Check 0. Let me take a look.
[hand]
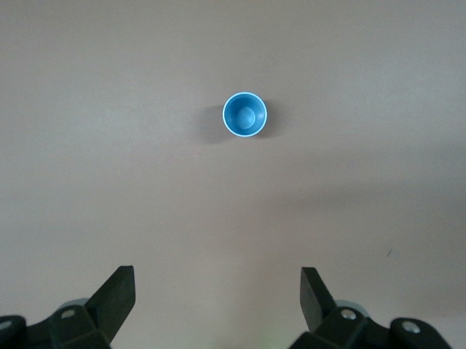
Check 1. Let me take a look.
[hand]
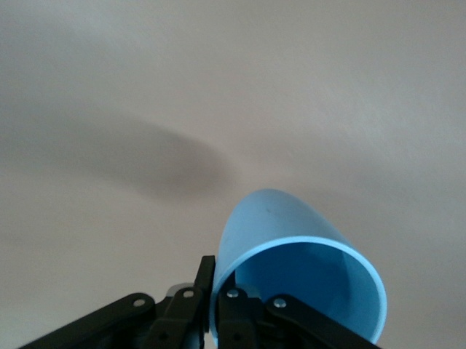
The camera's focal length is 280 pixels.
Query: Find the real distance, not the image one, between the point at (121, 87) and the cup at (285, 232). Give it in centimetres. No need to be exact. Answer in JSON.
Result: {"value_cm": 24}
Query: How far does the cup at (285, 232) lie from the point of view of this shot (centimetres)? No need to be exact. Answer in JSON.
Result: {"value_cm": 12}
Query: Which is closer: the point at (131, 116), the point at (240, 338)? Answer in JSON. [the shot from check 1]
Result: {"value": "point at (240, 338)"}
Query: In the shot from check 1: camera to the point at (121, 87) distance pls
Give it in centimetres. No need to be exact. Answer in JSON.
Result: {"value_cm": 28}
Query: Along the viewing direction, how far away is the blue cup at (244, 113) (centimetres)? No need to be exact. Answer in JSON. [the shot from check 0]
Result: {"value_cm": 59}
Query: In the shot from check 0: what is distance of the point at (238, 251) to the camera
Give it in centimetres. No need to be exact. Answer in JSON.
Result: {"value_cm": 65}
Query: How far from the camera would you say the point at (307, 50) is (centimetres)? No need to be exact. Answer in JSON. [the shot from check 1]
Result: {"value_cm": 28}
